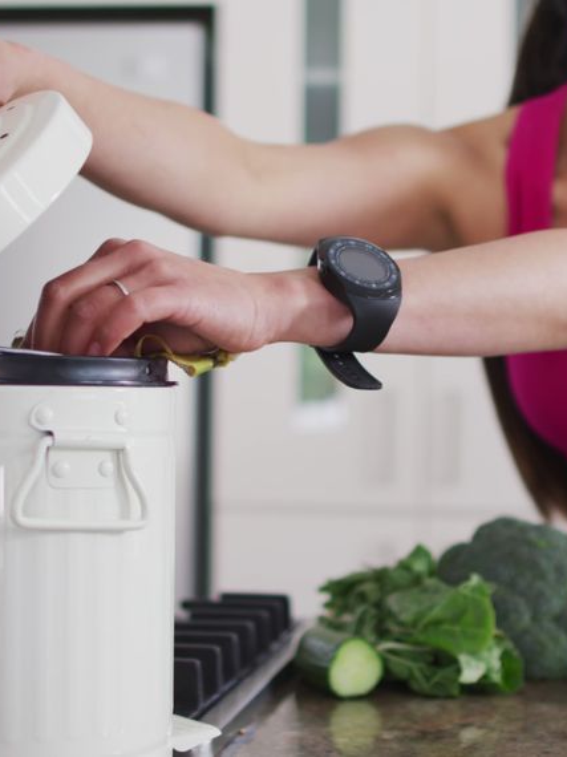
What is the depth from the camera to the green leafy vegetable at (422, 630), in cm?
101.8
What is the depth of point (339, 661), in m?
1.00
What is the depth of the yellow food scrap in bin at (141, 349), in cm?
77.5
